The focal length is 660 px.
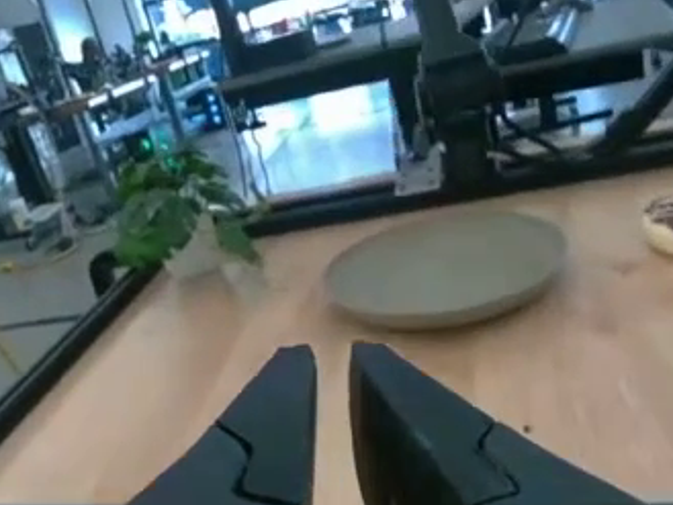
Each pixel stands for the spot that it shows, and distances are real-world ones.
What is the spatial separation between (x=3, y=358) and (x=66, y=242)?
1310 mm

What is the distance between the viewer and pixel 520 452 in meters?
0.07

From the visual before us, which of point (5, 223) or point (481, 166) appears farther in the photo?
point (5, 223)

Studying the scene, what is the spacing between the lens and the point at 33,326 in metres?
2.72

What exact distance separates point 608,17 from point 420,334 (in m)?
1.04

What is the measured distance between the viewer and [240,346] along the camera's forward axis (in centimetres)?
54.1

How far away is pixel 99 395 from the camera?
20.39 inches

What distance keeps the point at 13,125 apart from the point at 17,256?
829 mm

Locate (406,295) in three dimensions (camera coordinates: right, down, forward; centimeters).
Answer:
(5.5, 3.5, 55.0)

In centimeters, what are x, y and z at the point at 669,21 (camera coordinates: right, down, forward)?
(54.6, -38.2, 114.7)

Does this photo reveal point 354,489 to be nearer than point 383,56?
Yes

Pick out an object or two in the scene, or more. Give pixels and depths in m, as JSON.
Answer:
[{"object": "grey plate", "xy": [446, 268], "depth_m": 0.582}]

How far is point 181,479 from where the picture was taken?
0.06 metres

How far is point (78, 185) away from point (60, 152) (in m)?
0.24

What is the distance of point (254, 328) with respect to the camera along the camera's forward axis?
56.7 centimetres

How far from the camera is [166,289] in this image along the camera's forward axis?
2.296ft

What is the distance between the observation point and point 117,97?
4.23m

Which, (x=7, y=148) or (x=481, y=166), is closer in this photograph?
(x=481, y=166)
